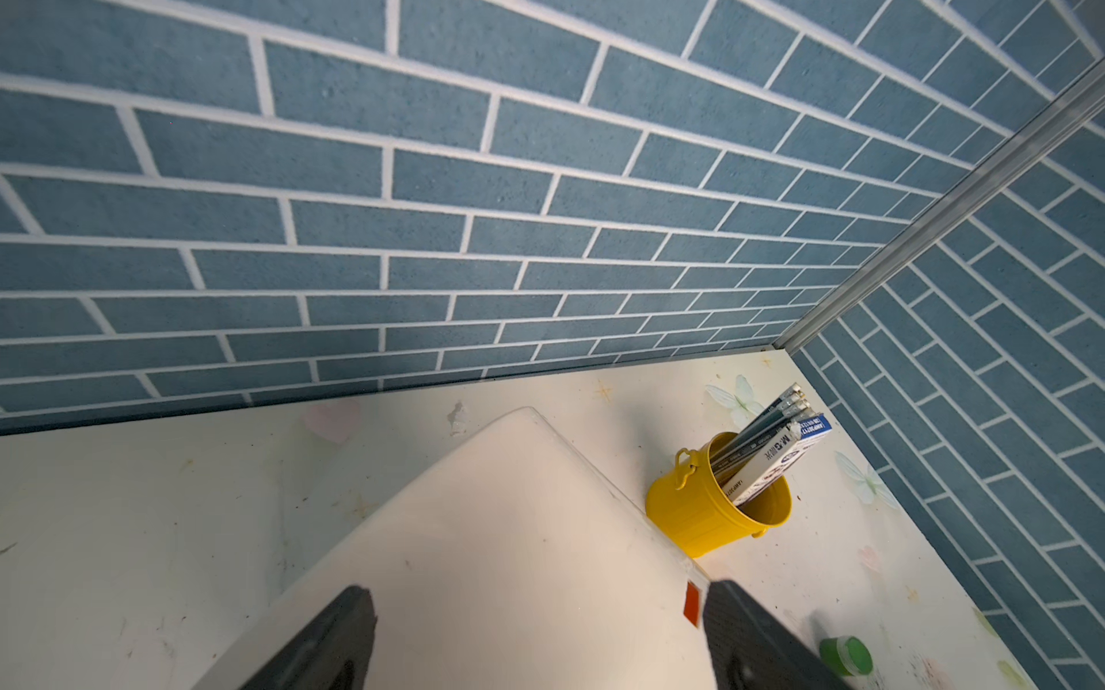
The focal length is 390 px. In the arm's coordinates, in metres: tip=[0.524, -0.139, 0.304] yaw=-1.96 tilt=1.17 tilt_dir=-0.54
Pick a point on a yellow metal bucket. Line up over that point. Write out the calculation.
Yellow metal bucket: pixel (688, 506)
Going straight down, the gripper lands at: (418, 668)
Error right in the image: about 0.240 m
Error up in the image: about 0.126 m
Image right, in the arm's axes = (cos(yaw), sin(yaw)) = (cos(-1.96), sin(-1.96)) = (-0.379, -0.925)
Image up, in the arm's axes = (-sin(yaw), cos(yaw)) = (0.925, -0.379)
Move = error right * image right + error up * image up = 0.240 * (-0.379, -0.925) + 0.126 * (0.925, -0.379) = (0.026, -0.270) m
Goal = tip + move = (0.524, -0.139) + (0.026, -0.270) = (0.550, -0.409) m
Distance to move = sqrt(0.026^2 + (-0.270)^2) = 0.271 m
Lined up before the move (within 0.02 m)? 0.271 >= 0.02, so no
